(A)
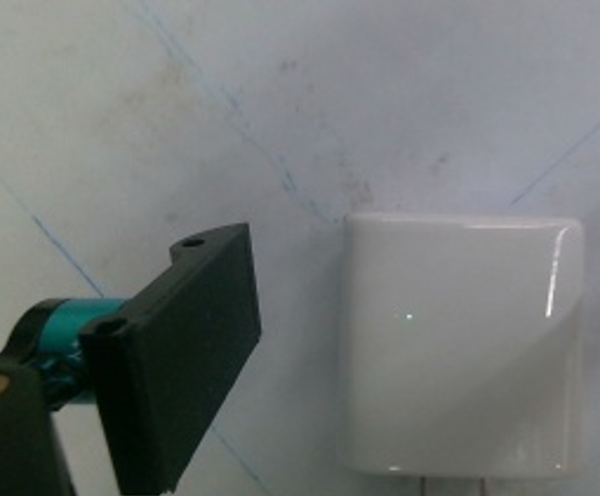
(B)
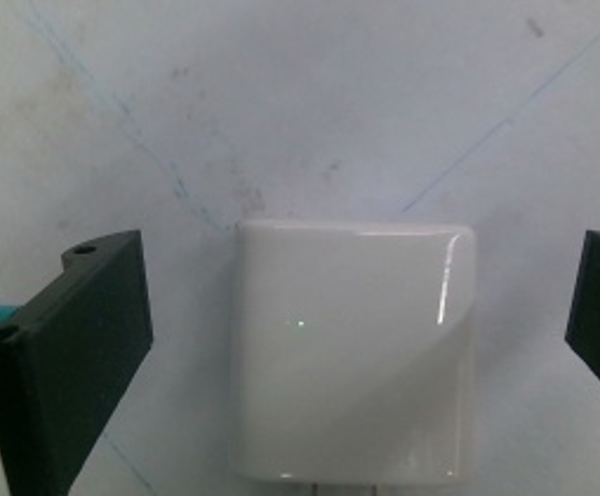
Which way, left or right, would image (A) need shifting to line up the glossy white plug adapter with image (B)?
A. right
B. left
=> B
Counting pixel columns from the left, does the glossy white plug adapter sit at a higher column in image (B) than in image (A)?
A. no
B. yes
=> A
